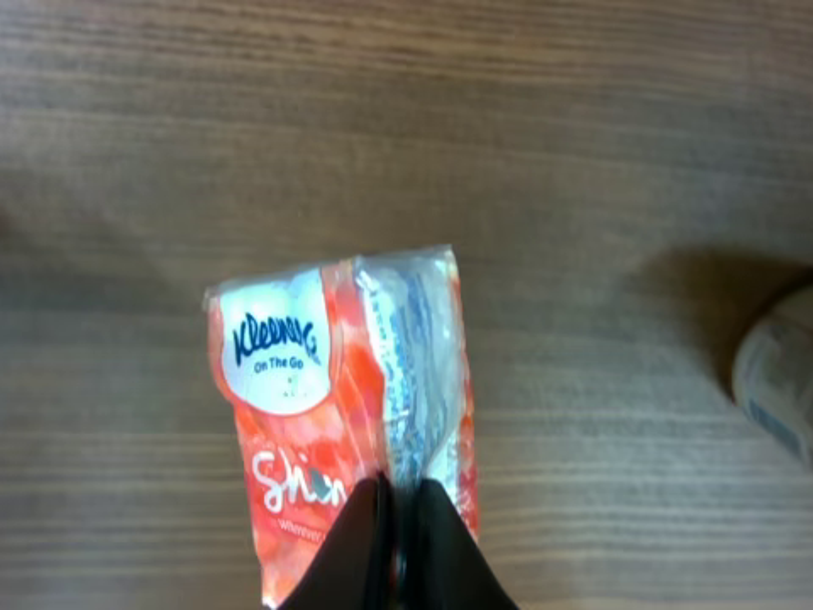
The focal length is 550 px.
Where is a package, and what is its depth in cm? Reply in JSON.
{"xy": [336, 336], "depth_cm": 9.7}
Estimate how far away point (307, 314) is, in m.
0.101
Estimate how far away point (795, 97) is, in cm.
18.0
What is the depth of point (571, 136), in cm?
17.8
